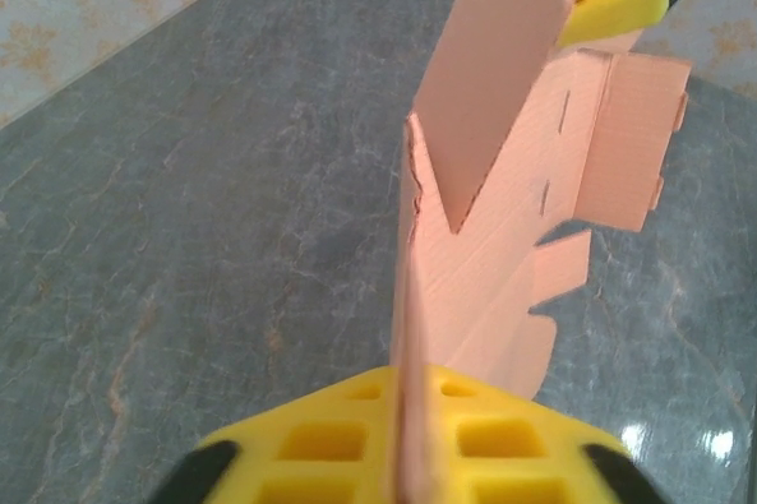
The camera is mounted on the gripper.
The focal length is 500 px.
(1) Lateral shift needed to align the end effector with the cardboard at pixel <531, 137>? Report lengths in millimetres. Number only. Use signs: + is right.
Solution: 49
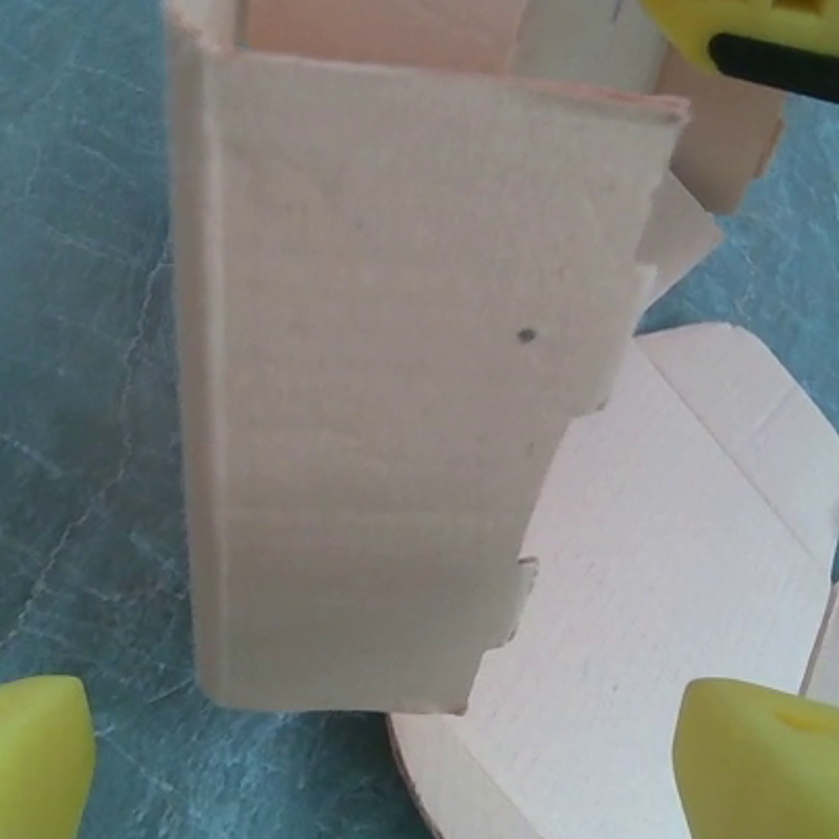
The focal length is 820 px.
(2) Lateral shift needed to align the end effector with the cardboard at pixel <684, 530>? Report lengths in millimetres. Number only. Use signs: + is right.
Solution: 84
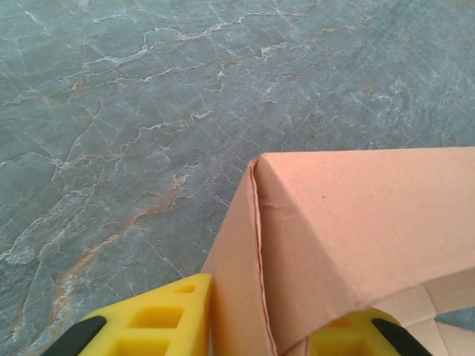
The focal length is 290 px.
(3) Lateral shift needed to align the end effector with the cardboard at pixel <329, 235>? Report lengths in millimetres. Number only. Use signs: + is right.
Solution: 19
